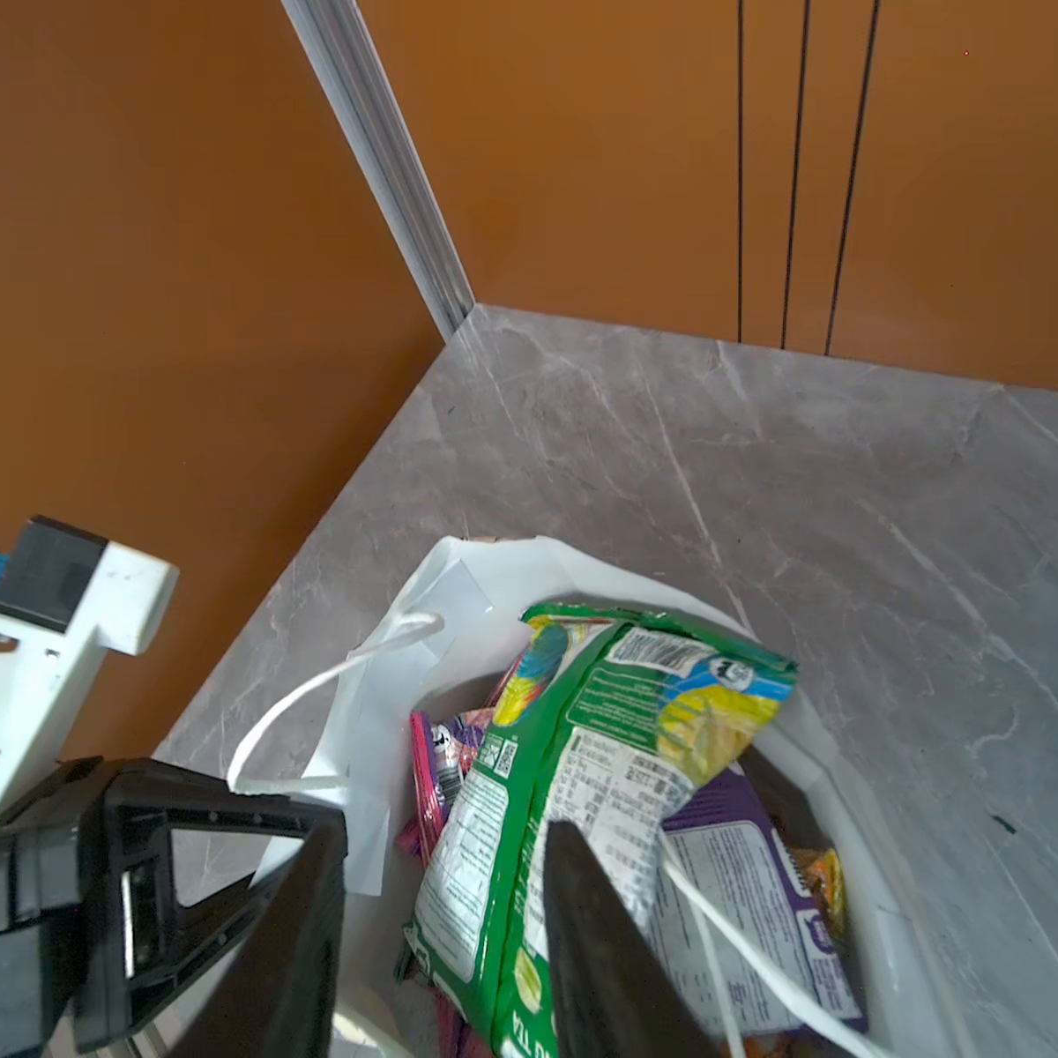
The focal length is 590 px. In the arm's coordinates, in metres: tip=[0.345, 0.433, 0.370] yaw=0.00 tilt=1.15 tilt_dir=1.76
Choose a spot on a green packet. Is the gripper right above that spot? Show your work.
Green packet: at (634, 699)
Spot straight below the gripper: (665, 951)
Gap right in the image ≈ 0.028 m, ignoring height (the point only appears left of the landing spot because of the viewpoint)
Gap up in the image ≈ 0.051 m
Image right, in the arm's axes = (cos(yaw), sin(yaw)) = (cos(0.00), sin(0.00)) = (1.000, 0.000)
Image up, in the arm's axes = (-sin(yaw), cos(yaw)) = (0.000, 1.000)
Move = gap right · image right + gap up · image up = 0.028 · (1.000, 0.000) + 0.051 · (0.000, 1.000) = (0.028, 0.051) m
Target = tip + move = (0.345, 0.433) + (0.028, 0.051) = (0.373, 0.484) m
Distance to move = √(0.028² + 0.051²) = 0.058 m
Lined up (within 0.02 m)? 0.058 ≥ 0.02, so no
